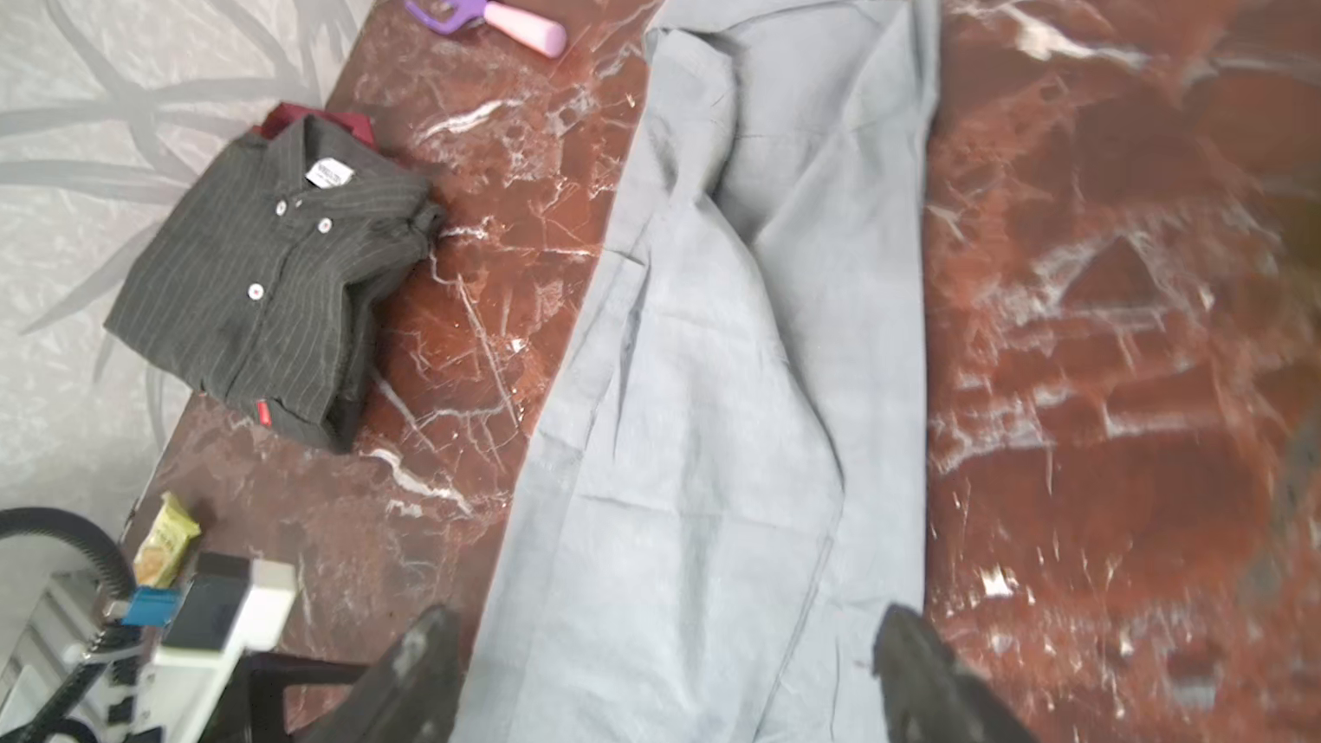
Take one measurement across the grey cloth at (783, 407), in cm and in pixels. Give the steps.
Real size ≈ 23.1 cm
Edges: (556, 378), (924, 425)
Size in the image = √((924 − 556)² + (425 − 378)²) = 371 px
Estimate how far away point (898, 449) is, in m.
0.311
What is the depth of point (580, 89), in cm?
50.0
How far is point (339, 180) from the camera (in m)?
0.505
